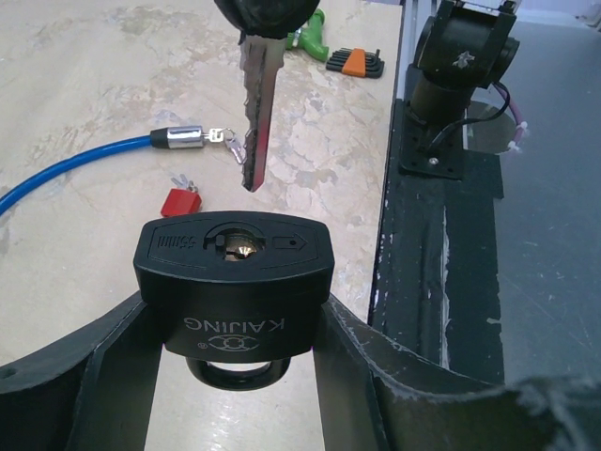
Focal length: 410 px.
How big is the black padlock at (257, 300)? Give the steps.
Real size: about 5.3 cm
Opposite edges: (144, 300), (325, 300)
Size in pixels = 325 - 144 = 181 px
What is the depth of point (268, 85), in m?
0.083
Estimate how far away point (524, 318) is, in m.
0.359
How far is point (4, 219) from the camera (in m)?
0.428
